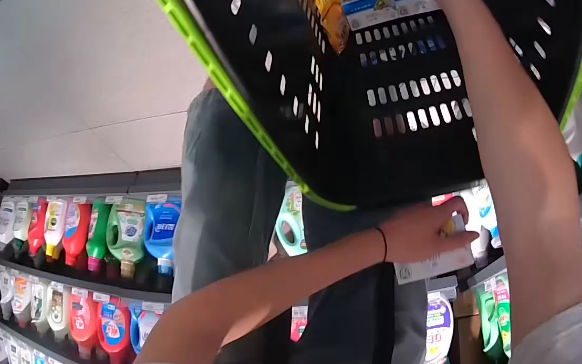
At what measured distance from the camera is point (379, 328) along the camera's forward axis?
0.399 meters

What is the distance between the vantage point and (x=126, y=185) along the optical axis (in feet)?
4.328

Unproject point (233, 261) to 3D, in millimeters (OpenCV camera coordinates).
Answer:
(-68, 94, 370)

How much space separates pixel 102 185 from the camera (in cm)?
137.0

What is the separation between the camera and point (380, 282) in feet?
1.339

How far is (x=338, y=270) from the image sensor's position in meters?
0.335

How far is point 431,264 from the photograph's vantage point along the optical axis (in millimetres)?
354

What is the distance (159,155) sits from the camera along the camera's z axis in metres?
1.098

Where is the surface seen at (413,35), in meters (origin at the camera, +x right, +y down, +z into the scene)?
(0.228, -0.272, 0.530)

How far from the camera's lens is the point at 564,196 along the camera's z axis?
18.3 centimetres

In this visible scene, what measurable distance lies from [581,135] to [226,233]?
589mm

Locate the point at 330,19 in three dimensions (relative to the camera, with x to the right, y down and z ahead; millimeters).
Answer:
(67, -284, 515)

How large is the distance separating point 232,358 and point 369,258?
0.723ft

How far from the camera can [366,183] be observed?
48.2 centimetres

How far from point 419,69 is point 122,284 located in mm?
1446
